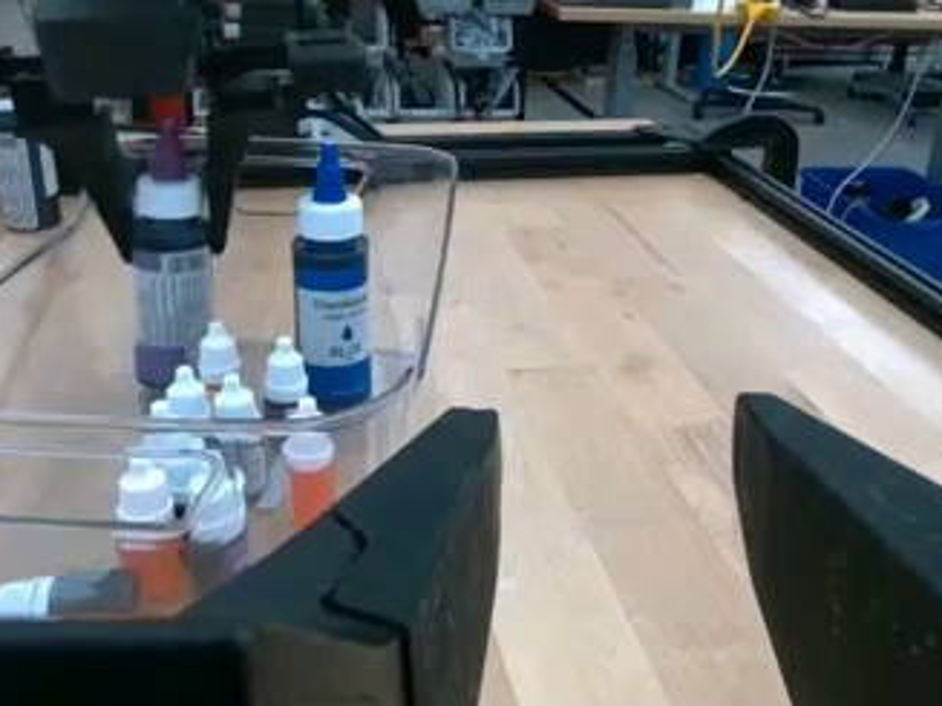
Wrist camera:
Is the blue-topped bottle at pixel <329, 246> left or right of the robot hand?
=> Left.
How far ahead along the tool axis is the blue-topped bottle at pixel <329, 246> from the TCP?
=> 231 millimetres.
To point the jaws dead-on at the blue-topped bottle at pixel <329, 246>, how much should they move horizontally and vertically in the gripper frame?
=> Left 85 millimetres / down 58 millimetres.
